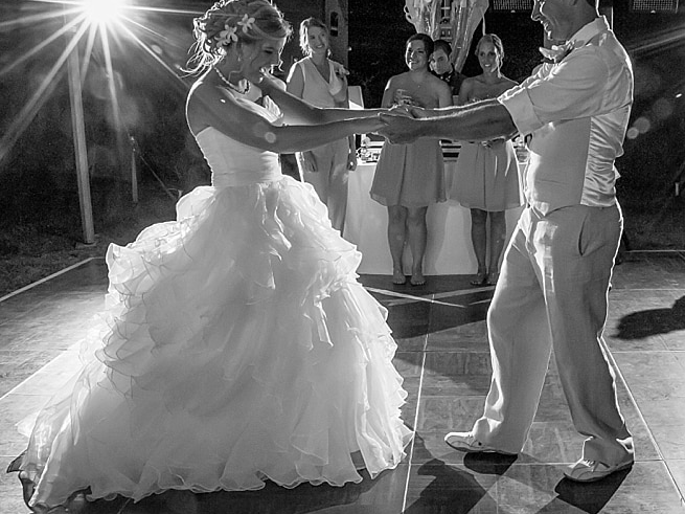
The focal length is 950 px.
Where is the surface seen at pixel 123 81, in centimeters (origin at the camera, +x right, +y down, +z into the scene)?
(-240, -194, 1098)

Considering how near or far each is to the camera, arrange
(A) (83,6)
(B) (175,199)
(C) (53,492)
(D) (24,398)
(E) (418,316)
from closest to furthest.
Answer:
(C) (53,492) < (D) (24,398) < (E) (418,316) < (A) (83,6) < (B) (175,199)

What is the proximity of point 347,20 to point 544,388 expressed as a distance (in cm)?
644

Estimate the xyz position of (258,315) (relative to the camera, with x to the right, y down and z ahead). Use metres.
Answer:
(-0.26, 0.19, 3.06)

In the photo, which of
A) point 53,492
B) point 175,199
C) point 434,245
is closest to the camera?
point 53,492

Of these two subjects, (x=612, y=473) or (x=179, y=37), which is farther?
(x=179, y=37)

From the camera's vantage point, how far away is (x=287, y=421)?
302 centimetres

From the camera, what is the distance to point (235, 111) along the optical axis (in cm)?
317

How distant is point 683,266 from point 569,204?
13.6 feet

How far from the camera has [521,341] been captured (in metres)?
3.20

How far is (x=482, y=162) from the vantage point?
6.09 m

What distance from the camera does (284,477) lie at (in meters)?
2.98

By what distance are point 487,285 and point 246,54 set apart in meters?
3.22

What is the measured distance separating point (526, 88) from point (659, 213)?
262 inches

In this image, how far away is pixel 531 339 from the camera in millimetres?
3205

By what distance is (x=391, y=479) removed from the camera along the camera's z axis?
3.08 meters

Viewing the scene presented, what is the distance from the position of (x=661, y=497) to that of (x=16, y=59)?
908cm

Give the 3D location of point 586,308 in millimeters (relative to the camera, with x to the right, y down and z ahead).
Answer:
(779, 162, 2960)

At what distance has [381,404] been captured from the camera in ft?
10.7

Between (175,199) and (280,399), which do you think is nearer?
(280,399)

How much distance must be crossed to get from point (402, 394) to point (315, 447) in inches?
21.4

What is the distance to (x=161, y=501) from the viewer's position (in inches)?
116

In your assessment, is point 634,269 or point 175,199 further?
point 175,199
